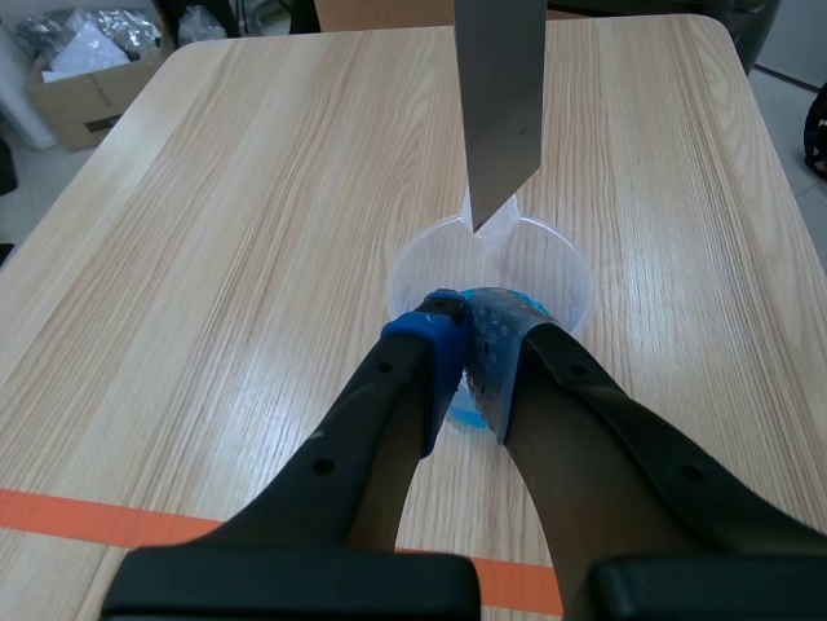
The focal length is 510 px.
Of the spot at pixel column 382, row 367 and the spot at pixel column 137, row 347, the spot at pixel column 137, row 347 is lower.
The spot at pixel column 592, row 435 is 194 mm above the tabletop.
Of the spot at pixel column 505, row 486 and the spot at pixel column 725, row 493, the spot at pixel column 505, row 486 is lower.
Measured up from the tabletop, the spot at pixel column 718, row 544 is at 208 mm.
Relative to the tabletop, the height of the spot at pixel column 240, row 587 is 222 mm.
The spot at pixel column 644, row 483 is 202 mm above the tabletop.
